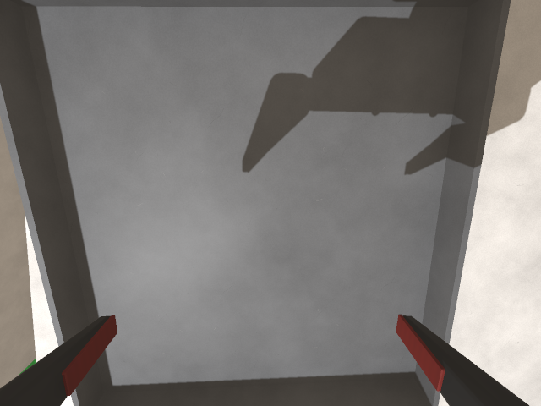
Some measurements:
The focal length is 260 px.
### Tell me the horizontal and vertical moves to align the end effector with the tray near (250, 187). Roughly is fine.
7 millimetres to the left and 32 millimetres up.

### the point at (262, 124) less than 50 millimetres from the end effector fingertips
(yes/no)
No.

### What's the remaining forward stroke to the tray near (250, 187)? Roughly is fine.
Approx. 102 millimetres.

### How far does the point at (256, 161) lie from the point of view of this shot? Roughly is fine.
Approx. 182 millimetres.

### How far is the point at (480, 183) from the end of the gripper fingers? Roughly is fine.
Approx. 201 millimetres.

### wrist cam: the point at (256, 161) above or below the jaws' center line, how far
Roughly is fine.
51 millimetres up.

